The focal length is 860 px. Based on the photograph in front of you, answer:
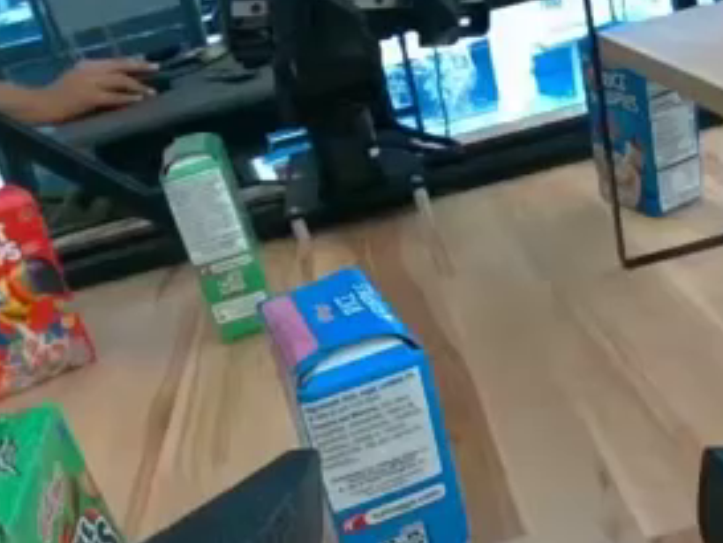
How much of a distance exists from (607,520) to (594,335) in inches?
6.16

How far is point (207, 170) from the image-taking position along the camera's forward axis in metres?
0.549

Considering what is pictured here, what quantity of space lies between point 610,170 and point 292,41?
0.751 feet

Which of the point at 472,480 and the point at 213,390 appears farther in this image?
the point at 213,390

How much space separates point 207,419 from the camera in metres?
0.502

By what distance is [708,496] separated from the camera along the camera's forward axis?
9.8cm

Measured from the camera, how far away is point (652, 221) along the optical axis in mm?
597

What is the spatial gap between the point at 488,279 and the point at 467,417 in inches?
6.48

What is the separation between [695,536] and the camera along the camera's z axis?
0.316m

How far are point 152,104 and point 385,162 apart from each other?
1.765 ft

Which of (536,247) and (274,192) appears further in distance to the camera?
(274,192)

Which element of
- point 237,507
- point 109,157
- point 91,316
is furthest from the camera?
point 109,157

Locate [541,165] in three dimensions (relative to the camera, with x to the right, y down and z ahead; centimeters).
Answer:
(16.3, -9.5, 76.8)

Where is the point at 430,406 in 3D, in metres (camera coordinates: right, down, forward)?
(0.022, 0.042, 0.262)

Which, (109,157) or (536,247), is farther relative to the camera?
(109,157)

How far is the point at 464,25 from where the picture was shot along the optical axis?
0.604 m

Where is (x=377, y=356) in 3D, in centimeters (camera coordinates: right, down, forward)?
(0.5, 2.5, 25.3)

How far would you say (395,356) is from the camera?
0.254 m

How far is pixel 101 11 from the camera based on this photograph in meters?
1.808

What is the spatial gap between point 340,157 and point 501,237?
0.176m

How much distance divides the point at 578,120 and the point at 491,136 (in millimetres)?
85

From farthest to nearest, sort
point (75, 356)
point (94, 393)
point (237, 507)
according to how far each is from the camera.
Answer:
point (75, 356), point (94, 393), point (237, 507)

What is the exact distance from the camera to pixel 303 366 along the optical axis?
25.6cm
